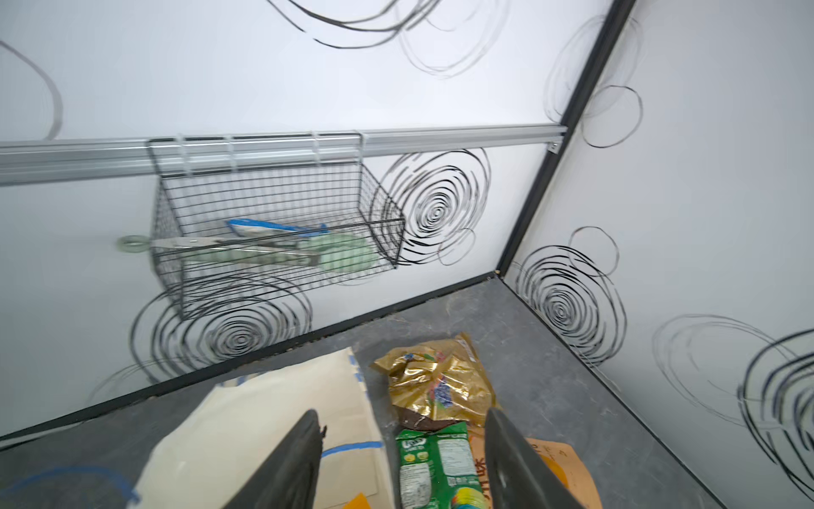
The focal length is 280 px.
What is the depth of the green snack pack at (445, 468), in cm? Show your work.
Physical size ≈ 12.9 cm
Edge pixels: (399, 475), (474, 465)
Apparent size = √((474 − 399)² + (475 − 465)²) = 76 px
Depth = focal length × physical size ÷ apparent size = 280 × 12.9 ÷ 76 = 47.5 cm
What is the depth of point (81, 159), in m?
0.312
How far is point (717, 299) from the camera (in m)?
0.515
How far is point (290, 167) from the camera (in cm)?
41.8
